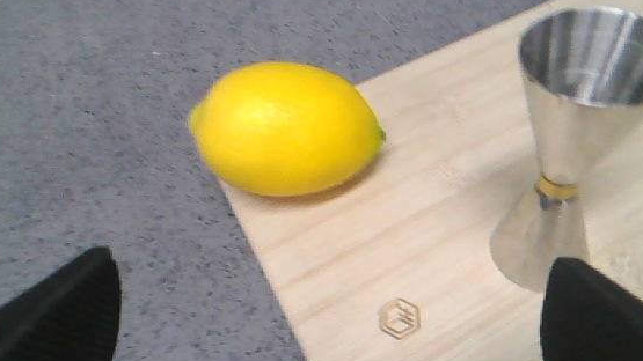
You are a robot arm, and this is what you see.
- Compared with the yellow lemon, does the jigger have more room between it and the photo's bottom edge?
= yes
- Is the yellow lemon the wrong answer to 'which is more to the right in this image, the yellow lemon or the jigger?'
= yes
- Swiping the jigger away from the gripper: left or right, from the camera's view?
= right
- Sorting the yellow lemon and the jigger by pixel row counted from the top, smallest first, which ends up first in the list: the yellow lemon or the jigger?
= the jigger
